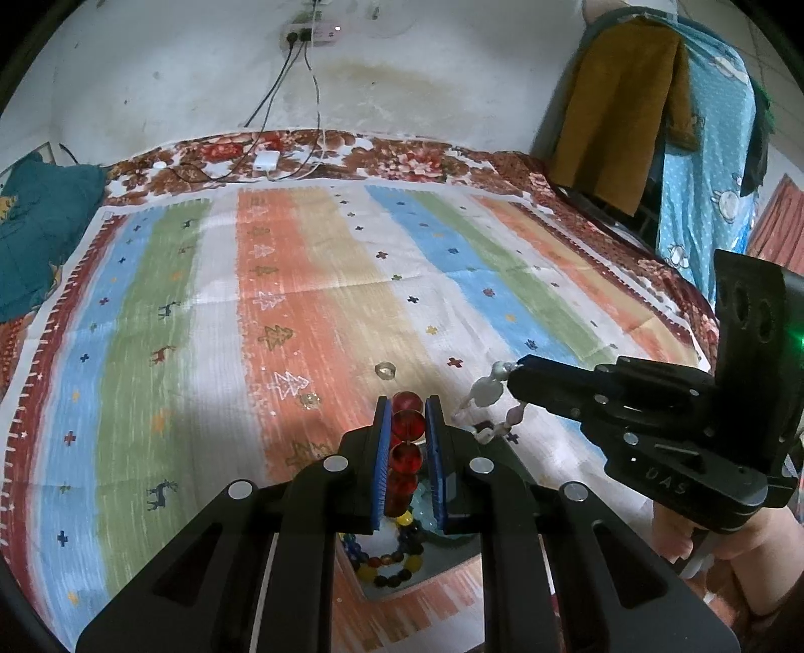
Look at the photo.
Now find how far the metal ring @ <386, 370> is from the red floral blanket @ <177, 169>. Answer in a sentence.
It comes to 85.2 centimeters.
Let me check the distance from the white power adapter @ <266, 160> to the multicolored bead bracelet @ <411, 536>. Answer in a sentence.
I'd say 93.1 centimeters.
